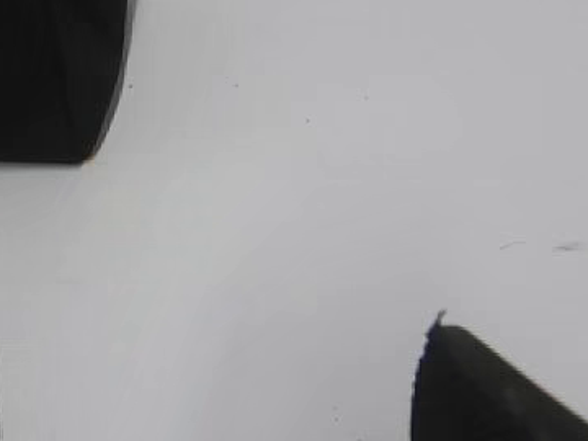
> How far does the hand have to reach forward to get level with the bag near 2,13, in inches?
10.8 in
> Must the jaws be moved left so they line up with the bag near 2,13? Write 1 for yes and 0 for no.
1
